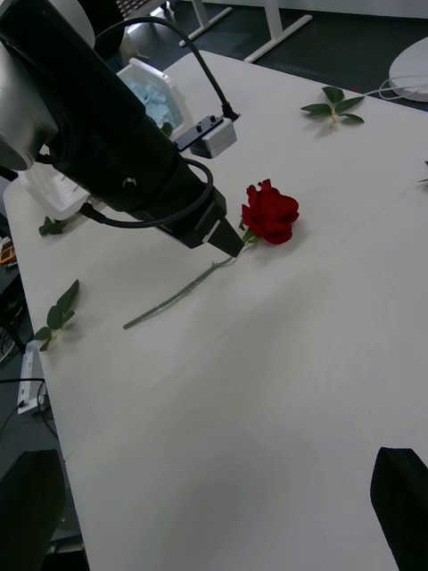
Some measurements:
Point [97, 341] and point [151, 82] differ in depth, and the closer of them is point [97, 341].
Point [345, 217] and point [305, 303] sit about 5.8 in from each other.
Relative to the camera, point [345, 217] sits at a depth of 19.2 in.
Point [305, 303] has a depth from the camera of 17.2 in.
